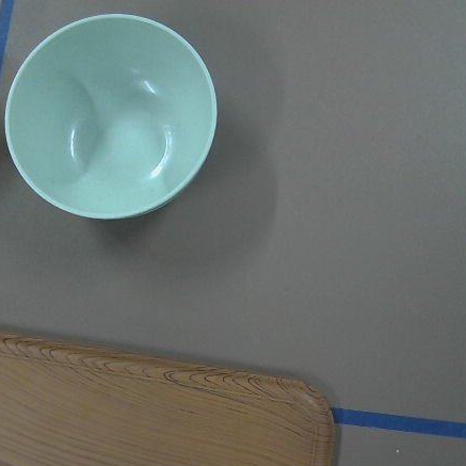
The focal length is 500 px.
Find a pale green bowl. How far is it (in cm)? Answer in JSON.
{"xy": [110, 114], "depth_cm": 36.3}
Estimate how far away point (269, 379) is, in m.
0.33
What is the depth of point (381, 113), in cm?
36.4
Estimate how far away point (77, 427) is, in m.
0.33
